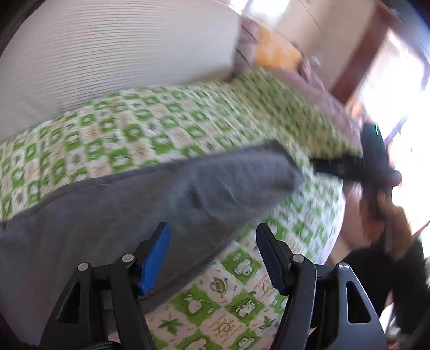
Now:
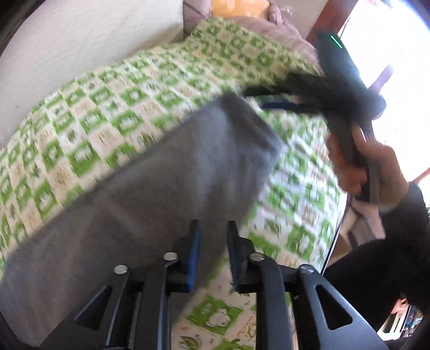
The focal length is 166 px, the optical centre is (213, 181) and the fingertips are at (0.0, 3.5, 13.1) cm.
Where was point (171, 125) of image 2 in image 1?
[225, 142]
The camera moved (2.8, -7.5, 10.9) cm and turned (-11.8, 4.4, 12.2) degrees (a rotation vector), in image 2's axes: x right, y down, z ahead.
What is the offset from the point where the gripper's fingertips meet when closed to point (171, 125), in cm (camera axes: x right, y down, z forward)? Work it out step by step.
Same point in image 1: (225, 142)
Lens distortion: too large to triangulate
Depth ≈ 21.2 cm
Right of the camera ≈ -5.7 cm
Down from the camera ≈ -7.7 cm
Offset = (right, down, depth) − fingertips = (-5.7, -7.7, 21.2) − (0.0, 3.5, 13.1) = (-5.7, -11.2, 8.1) cm
Would closing now pinch that exact spot? no
